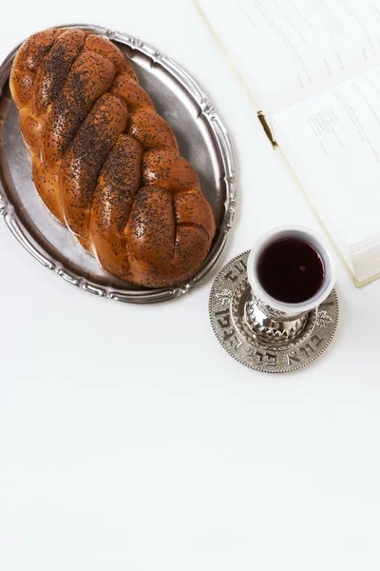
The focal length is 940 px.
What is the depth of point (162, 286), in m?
0.944
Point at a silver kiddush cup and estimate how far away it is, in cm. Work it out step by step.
Pixel: (275, 309)
Endpoints: (268, 340), (304, 228)
Apparent size = √((304 - 268)² + (340 - 228)²) = 118 px
Real size ≈ 11.0 cm
Distance = focal length · real size / apparent size = 940 · 11.0 / 118 = 87.6 cm
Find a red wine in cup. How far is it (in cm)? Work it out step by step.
Pixel: (291, 270)
Endpoints: (263, 249), (317, 291)
Apparent size = √((317 - 263)² + (291 - 249)²) = 68 px
Real size ≈ 6.3 cm
Distance = focal length · real size / apparent size = 940 · 6.3 / 68 = 87.1 cm
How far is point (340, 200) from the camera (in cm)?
96.7
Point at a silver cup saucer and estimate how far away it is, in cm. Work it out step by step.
Pixel: (262, 340)
Endpoints: (210, 299), (323, 351)
Apparent size = √((323 - 210)² + (351 - 299)²) = 124 px
Real size ≈ 12.6 cm
Distance = focal length · real size / apparent size = 940 · 12.6 / 124 = 95.5 cm
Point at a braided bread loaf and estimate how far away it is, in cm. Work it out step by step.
Pixel: (108, 159)
Endpoints: (36, 33), (180, 281)
Apparent size = √((180 - 36)² + (281 - 33)²) = 287 px
Real size ≈ 27.4 cm
Distance = focal length · real size / apparent size = 940 · 27.4 / 287 = 89.7 cm
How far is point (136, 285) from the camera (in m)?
0.949
